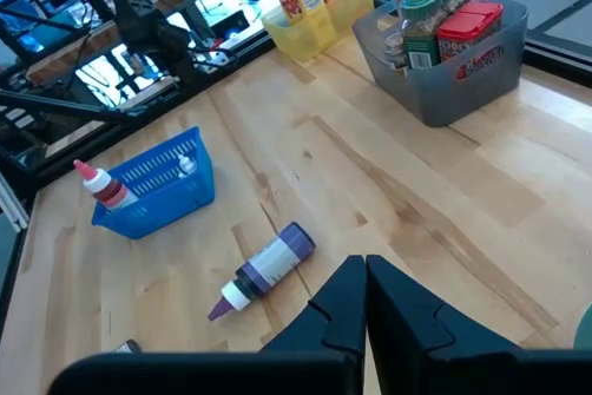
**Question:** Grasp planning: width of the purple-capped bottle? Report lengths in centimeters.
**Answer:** 3.4

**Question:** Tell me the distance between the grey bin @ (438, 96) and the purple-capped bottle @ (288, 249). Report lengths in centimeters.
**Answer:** 22.4

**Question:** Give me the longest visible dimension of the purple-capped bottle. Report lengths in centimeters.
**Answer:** 12.0

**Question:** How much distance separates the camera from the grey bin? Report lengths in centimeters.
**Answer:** 40.3

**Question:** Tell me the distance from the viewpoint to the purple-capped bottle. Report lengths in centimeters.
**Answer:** 36.1

